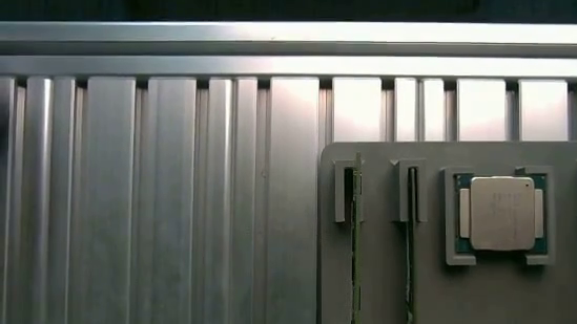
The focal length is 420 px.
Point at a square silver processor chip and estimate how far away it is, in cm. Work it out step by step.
Pixel: (500, 200)
Opposite edges: (502, 176), (502, 250)
Apparent size = 250 - 176 = 74 px
True size ≈ 4.2 cm
Distance = focal length · true size / apparent size = 420 · 4.2 / 74 = 23.8 cm
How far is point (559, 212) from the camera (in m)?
0.251
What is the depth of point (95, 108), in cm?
26.6
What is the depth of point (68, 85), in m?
0.267
